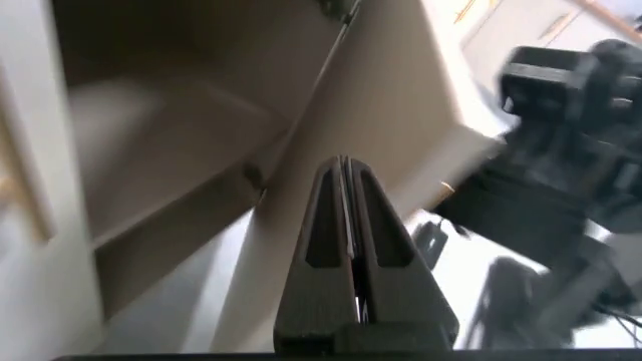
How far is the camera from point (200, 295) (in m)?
0.780

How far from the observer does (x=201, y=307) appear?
768 mm

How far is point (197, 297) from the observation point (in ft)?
2.542

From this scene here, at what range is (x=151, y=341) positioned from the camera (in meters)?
0.680

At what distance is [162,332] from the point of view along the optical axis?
69.8cm
